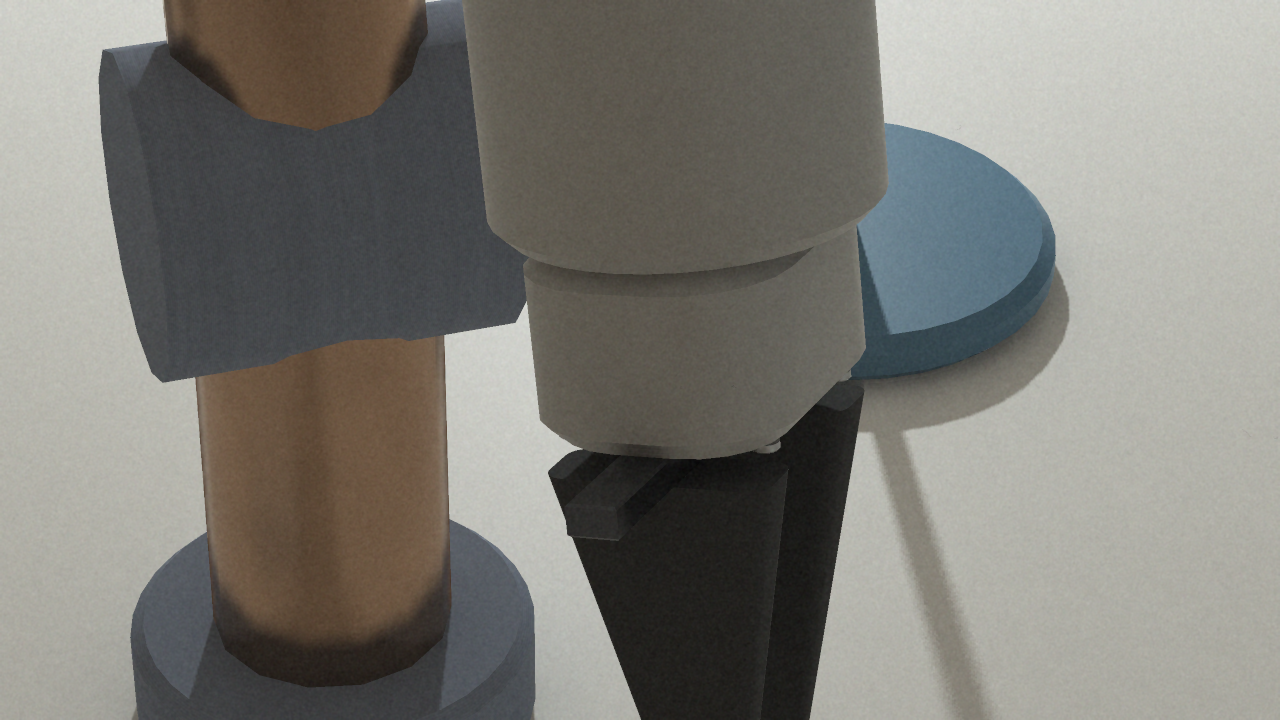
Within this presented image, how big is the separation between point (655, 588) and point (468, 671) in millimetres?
430

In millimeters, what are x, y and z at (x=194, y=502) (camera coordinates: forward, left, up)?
(1170, 143, -46)

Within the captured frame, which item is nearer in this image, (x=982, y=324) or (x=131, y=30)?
(x=982, y=324)

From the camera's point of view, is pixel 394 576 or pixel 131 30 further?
pixel 131 30

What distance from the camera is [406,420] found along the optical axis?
1.001 meters

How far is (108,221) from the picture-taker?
1.305 metres

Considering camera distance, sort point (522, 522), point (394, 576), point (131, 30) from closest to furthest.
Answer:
1. point (394, 576)
2. point (522, 522)
3. point (131, 30)

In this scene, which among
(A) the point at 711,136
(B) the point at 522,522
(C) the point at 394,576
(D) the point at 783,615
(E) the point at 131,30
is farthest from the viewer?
(E) the point at 131,30

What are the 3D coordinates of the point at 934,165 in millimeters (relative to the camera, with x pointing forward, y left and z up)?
(1307, -106, 70)

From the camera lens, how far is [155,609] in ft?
3.510

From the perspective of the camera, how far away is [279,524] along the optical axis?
1.010 m

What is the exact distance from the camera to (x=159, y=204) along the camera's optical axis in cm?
93.0

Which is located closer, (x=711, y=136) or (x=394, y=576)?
(x=711, y=136)

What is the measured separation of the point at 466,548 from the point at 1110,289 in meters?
0.293

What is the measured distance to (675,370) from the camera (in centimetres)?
59.8

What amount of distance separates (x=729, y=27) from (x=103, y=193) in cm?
77.2

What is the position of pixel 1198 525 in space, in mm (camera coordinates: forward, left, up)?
(1165, -179, -53)

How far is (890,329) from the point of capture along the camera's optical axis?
1.222 meters

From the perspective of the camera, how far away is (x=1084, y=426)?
1.208m

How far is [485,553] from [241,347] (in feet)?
0.525

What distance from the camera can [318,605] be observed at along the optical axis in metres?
1.025

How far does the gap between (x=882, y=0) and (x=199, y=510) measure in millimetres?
410

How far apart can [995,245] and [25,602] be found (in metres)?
0.361
